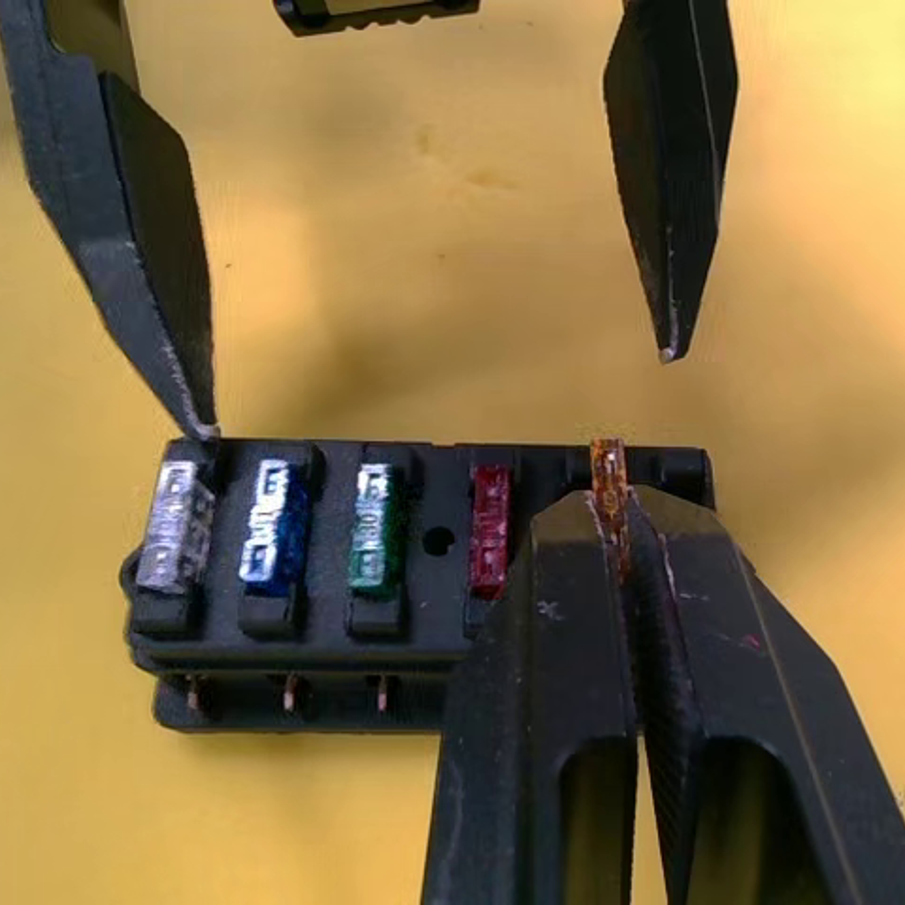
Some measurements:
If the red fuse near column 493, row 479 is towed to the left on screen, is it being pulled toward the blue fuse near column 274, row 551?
yes

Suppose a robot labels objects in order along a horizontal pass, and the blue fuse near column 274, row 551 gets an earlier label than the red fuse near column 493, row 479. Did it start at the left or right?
left

